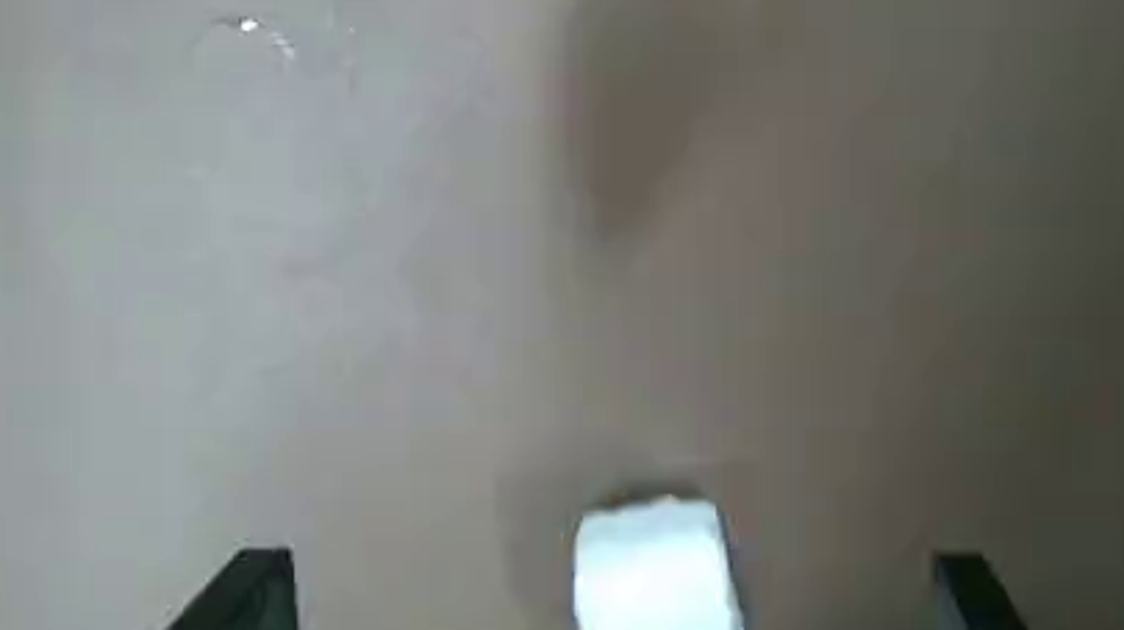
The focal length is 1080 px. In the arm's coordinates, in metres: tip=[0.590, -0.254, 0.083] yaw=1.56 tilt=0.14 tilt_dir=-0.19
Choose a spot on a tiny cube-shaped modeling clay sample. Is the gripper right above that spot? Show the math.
Tiny cube-shaped modeling clay sample: at (659, 600)
Where the gripper would land: (654, 353)
Offset right in the picture ≈ 0.002 m
Offset up in the picture ≈ -0.049 m
Picture right, in the arm's axes = (cos(yaw), sin(yaw)) = (cos(1.56), sin(1.56)) = (0.011, 1.000)
Picture up, in the arm's axes = (-sin(yaw), cos(yaw)) = (-1.000, 0.011)
Move = offset right × picture right + offset up × picture up = 0.002 × (0.011, 1.000) + (-0.049) × (-1.000, 0.011) = (0.049, 0.001) m
Target = tip + move = (0.590, -0.254) + (0.049, 0.001) = (0.639, -0.253) m
Length of the move = √(0.049² + 0.001²) = 0.049 m
Lined up (within 0.02 m)? 0.049 ≥ 0.02, so no
